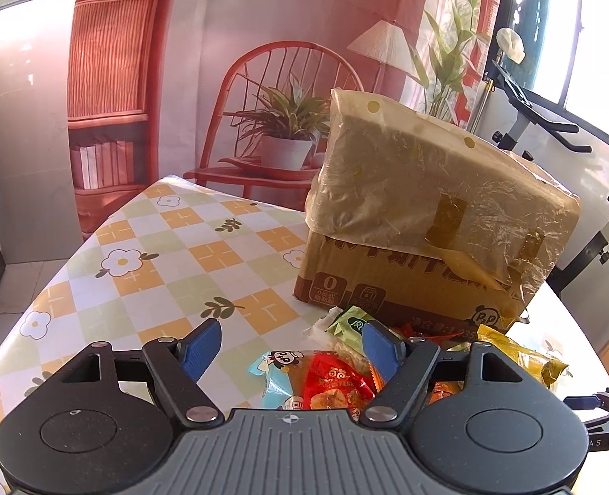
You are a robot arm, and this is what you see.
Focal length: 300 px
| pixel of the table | x=166, y=254 |
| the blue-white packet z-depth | 21.5 cm |
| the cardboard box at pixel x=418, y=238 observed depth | 28.0 cm |
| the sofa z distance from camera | no sofa in this image |
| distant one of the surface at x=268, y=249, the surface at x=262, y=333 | the surface at x=268, y=249 |
